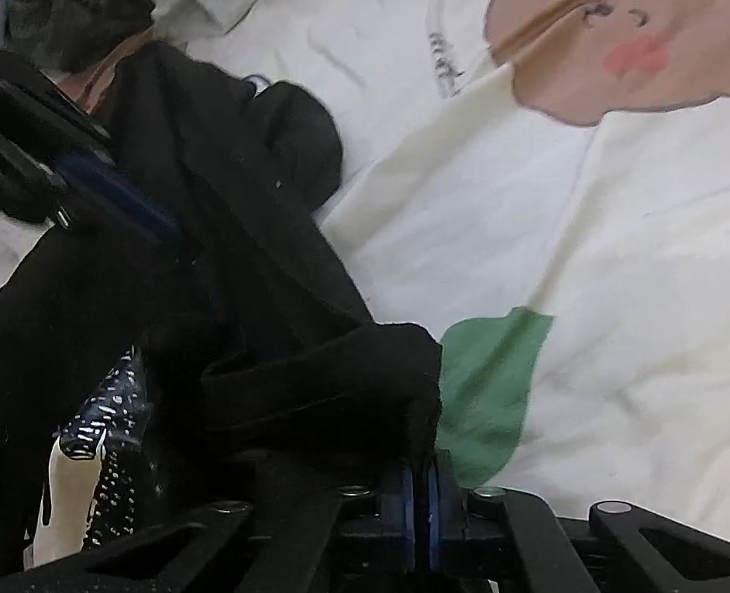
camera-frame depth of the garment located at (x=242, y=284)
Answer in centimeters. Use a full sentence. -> The camera sees the garment located at (x=242, y=284) at a depth of 23.6 centimeters.
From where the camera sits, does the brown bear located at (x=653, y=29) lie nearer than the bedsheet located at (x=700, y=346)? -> no
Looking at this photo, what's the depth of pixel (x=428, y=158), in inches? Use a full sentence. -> From the viewpoint of this photo, pixel (x=428, y=158) is 11.1 inches away.
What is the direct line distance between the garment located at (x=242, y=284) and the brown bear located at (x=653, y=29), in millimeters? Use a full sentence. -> distance from the garment located at (x=242, y=284) to the brown bear located at (x=653, y=29) is roughly 261 millimeters
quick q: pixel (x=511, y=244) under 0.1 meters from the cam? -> no
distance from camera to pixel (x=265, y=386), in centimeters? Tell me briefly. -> The camera sees pixel (x=265, y=386) at a depth of 16.3 centimeters.
